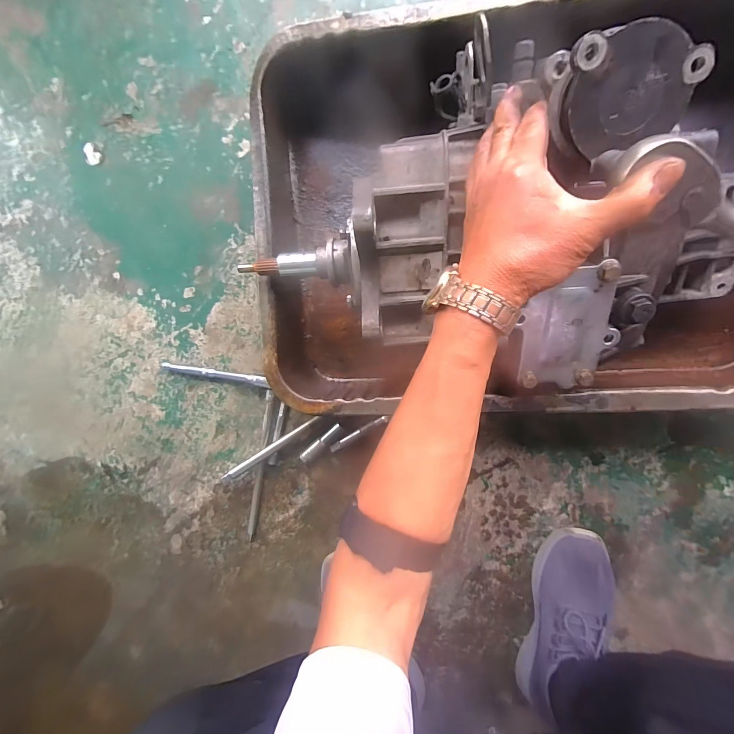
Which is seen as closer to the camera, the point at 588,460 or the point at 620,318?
the point at 620,318

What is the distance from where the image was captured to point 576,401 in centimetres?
39.9

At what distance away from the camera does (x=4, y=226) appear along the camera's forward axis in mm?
593

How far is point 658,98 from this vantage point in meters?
0.232

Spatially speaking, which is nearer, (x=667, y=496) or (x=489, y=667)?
(x=667, y=496)

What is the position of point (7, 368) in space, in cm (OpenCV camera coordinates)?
(-60.2, 0.2, 60.0)

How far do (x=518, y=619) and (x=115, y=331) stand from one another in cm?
76.8

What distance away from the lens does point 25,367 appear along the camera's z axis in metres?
0.599

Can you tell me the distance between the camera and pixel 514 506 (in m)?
0.520

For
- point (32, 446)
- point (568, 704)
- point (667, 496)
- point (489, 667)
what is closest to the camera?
point (568, 704)

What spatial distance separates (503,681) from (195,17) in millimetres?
1083

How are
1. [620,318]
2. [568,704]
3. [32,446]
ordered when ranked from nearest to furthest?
[620,318]
[568,704]
[32,446]

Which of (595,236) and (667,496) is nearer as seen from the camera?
(595,236)

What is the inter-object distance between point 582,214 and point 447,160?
14.0 cm

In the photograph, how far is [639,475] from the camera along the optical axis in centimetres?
49.8

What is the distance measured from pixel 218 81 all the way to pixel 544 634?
0.884 meters

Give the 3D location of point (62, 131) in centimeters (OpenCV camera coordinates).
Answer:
(-47.0, -36.4, 55.4)

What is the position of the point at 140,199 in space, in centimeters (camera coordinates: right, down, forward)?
(-34.7, -25.6, 55.0)

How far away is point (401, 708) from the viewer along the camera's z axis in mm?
192

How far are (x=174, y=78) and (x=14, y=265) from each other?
401mm

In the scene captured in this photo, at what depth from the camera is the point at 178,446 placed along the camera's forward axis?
1.929 feet

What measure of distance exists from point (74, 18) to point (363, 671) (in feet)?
2.871

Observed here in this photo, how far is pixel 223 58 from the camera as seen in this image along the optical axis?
50.8cm
